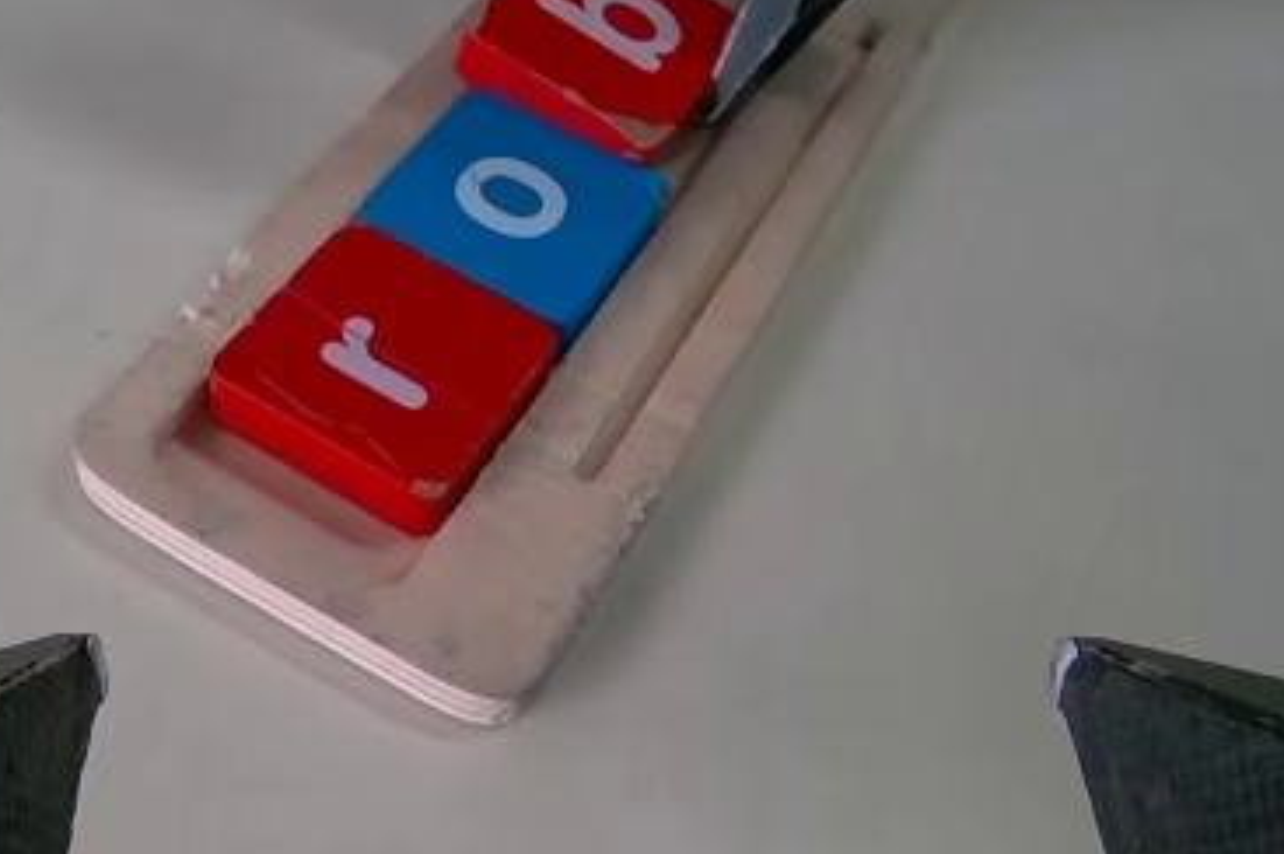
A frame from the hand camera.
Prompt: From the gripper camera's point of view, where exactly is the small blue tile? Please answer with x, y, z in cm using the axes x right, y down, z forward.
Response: (0.5, -5.0, 17.5)

